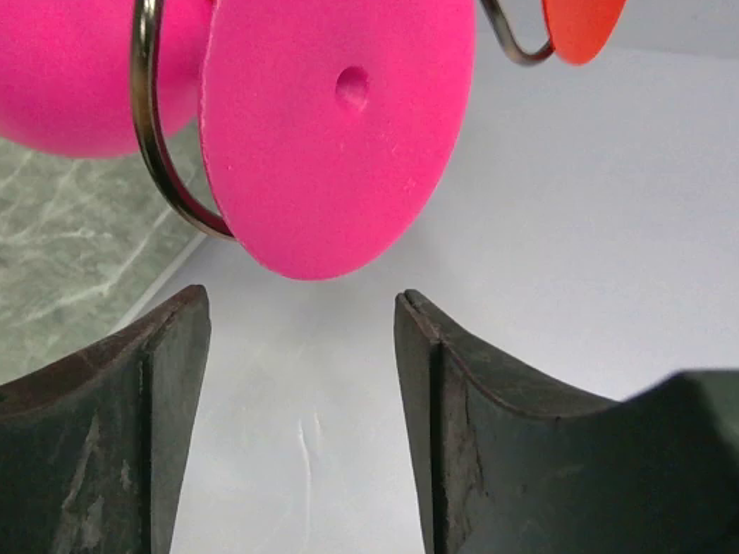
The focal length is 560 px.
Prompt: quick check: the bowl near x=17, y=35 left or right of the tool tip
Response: Left

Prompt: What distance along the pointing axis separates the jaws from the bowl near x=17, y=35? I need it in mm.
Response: 46 mm

